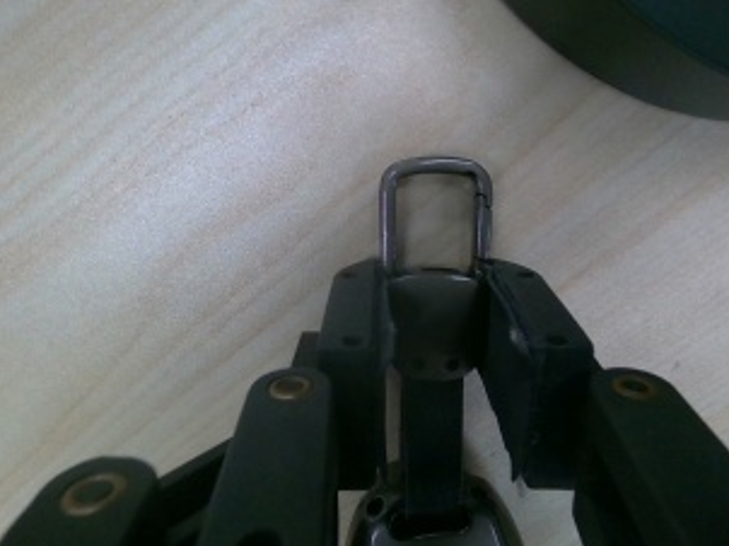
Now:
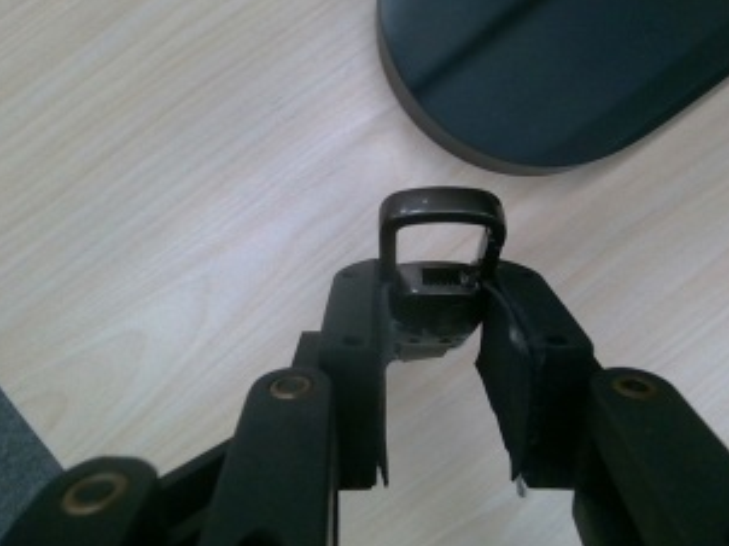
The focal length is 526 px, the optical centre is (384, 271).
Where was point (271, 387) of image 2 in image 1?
on the gripper
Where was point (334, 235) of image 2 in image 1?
[268, 260]
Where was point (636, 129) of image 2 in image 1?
out of view
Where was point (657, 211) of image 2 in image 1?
out of view
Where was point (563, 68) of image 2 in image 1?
out of view
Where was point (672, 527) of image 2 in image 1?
on the gripper
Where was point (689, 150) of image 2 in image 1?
out of view
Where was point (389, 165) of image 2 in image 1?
[406, 85]
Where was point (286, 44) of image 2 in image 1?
out of view
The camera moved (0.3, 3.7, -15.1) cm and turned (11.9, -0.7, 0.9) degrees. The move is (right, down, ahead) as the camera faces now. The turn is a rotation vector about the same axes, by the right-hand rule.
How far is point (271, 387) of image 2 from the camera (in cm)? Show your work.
Same point in image 1: it moves with the camera, so can't triangulate
Depth ≈ 7.1 cm
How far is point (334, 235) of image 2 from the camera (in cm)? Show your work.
Same point in image 1: (268, 260)
Lens distortion: small
Without the rotation = (268, 260) rotated by (-11.9, 0.7, -0.9) degrees = (273, 372)
Shift in y = 372 - 235 = 137 px
Pixels from centre = 372 - 271 = 101 px
Depth = (focal length · move down - pixels from centre · move ahead) / shift = (526 · 3.7 - 101 · (-15.1)) / 137 = (1946.2 - (-1525.1)) / 137 = 3471.3 / 137 = 25.3 cm
